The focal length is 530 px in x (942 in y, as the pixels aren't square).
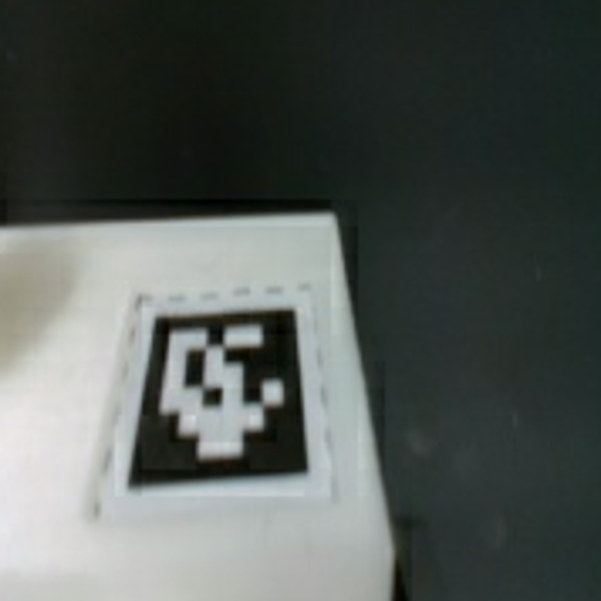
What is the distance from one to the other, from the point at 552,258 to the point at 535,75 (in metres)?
0.03

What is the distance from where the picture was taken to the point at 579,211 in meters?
0.15

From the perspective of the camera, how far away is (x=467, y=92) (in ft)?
0.46

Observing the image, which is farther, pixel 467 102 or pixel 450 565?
pixel 450 565

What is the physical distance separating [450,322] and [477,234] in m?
0.02

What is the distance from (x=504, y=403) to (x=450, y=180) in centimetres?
4.4

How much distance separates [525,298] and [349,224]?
5.1 centimetres

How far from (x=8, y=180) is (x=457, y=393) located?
0.13m

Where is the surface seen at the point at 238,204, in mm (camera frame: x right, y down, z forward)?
(-17, -15, 148)

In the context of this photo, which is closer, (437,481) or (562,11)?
(562,11)

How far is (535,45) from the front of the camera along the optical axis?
0.14 meters

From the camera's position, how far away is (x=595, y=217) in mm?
147

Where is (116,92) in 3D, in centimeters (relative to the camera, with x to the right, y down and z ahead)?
(-4.9, -3.1, 14.0)

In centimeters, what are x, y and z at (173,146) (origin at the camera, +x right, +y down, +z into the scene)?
(-3.5, -2.4, 14.4)

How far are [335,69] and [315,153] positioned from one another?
14 mm

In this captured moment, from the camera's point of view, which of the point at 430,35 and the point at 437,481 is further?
the point at 437,481

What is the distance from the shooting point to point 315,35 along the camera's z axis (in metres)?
0.14

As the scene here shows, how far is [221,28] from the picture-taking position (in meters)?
0.14

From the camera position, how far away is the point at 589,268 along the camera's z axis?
0.495 feet

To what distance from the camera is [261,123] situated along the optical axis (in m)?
0.14

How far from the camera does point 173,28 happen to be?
136 mm
